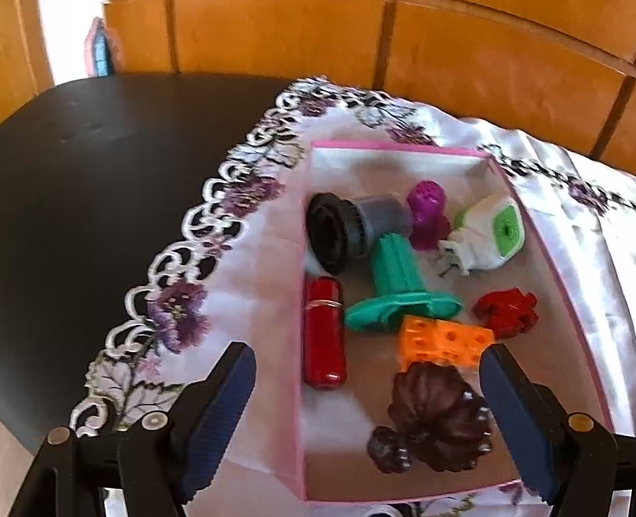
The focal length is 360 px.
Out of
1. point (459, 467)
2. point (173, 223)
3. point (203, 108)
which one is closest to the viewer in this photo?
point (459, 467)

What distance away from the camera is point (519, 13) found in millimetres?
357

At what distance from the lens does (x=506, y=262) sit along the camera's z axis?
274 millimetres

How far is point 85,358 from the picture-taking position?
22.0 cm

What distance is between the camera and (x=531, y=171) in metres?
0.374

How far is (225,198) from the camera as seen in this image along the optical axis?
1.082 ft

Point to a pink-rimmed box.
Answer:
(543, 277)

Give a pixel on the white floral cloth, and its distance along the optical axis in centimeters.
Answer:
(635, 221), 33.3 centimeters

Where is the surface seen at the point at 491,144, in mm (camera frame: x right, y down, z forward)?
(217, -145, 406)

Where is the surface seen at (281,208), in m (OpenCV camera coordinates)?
(-0.032, -0.044, 0.320)

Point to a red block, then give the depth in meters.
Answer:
(506, 312), 0.226 meters

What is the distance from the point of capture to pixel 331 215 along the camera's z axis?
23.9 cm

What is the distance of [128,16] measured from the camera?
548 mm

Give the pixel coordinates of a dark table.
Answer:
(45, 191)

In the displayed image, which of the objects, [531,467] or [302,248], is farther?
[302,248]

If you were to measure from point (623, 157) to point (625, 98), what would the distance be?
0.370ft

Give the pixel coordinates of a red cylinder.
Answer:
(323, 334)

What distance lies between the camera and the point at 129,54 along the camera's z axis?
0.611 m

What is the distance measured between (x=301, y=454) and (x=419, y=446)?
2.33 inches

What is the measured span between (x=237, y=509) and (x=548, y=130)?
61.4 centimetres

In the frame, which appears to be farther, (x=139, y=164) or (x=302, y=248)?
(x=139, y=164)

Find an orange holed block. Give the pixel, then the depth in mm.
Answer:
(443,337), 207 mm

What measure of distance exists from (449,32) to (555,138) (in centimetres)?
24.4
